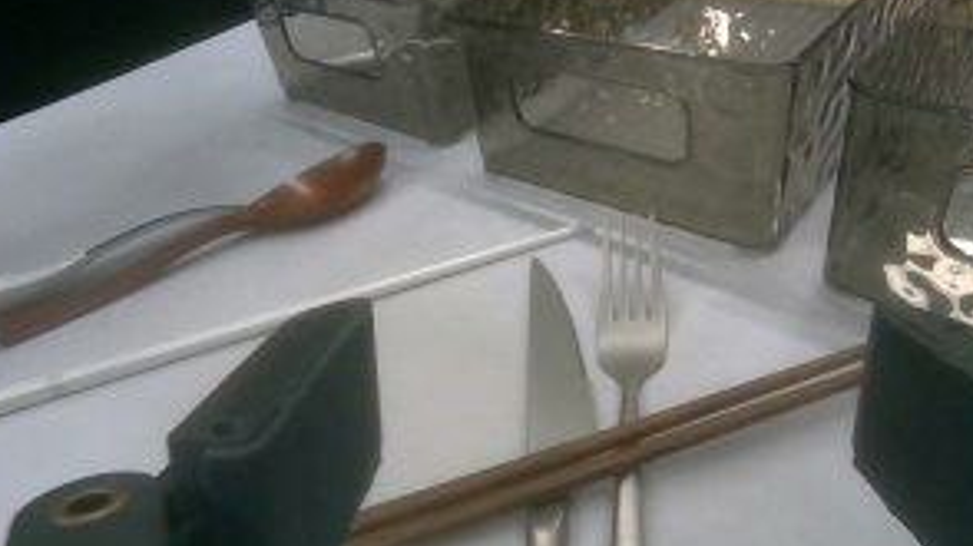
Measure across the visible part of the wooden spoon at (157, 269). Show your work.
Actual span ≈ 17.3 cm
Edges: (1, 344), (381, 163)
Apparent span = √((381 − 1)² + (344 − 163)²) = 421 px
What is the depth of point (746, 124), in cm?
24.5
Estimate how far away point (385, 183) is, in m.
0.356
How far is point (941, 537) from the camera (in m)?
0.081
